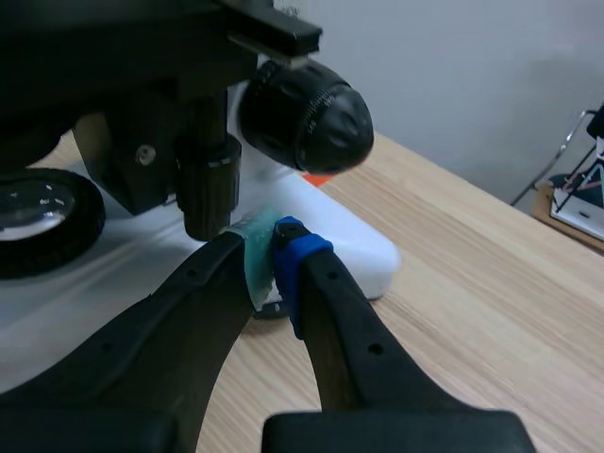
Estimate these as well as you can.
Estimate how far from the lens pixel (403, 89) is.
Maybe 1163 mm.
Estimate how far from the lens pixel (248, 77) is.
Maybe 131 mm.
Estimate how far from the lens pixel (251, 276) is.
Maybe 112 mm.
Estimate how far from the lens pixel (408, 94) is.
Maybe 1170 mm.
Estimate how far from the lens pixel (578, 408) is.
Maybe 238 mm.
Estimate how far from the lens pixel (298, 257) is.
Maybe 100 mm.
